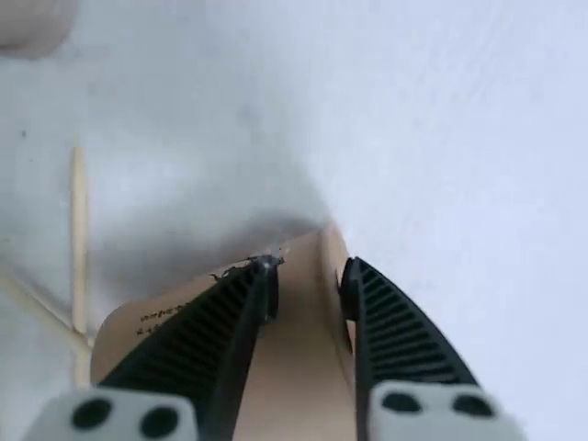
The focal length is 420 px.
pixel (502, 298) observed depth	190 mm
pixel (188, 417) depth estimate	72 mm
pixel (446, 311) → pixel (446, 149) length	75 mm
